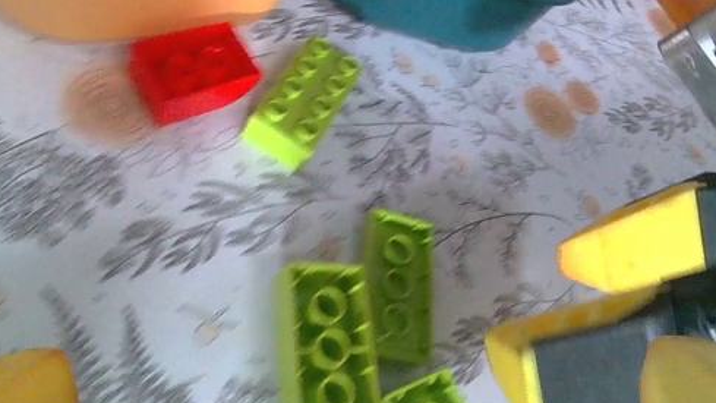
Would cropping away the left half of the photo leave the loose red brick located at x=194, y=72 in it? no
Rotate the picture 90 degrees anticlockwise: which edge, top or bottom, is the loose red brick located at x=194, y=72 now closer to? bottom
